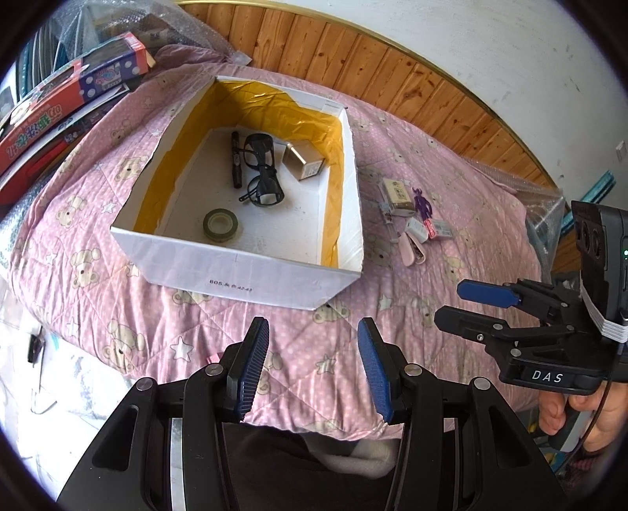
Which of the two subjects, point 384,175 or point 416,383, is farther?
point 384,175

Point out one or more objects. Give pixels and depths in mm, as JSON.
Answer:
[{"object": "small gold tin", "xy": [304, 161], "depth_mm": 353}, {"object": "marker", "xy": [236, 159], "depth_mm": 352}, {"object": "white box", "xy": [251, 271], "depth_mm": 204}]

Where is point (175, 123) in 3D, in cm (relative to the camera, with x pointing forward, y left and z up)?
(22.6, 16.4, 16.7)

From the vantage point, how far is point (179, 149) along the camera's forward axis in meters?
0.268

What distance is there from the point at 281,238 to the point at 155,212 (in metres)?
0.173

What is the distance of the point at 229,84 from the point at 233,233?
248 millimetres

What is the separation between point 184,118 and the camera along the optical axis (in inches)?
9.67

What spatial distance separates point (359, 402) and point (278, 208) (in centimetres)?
29.3

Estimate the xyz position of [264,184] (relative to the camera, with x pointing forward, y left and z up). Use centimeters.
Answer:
(33.4, 6.7, 11.1)

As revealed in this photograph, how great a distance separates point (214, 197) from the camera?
0.327 m

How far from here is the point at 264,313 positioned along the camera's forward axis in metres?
0.284

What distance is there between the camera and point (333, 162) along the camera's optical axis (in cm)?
35.1

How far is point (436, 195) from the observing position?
514 millimetres

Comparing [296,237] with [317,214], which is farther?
[317,214]

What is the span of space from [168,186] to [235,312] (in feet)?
0.604

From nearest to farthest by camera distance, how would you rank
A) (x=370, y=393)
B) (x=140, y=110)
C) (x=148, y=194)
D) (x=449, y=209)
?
(x=148, y=194) → (x=370, y=393) → (x=140, y=110) → (x=449, y=209)

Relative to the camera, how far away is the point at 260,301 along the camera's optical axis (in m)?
0.282

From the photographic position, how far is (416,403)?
6.1 centimetres
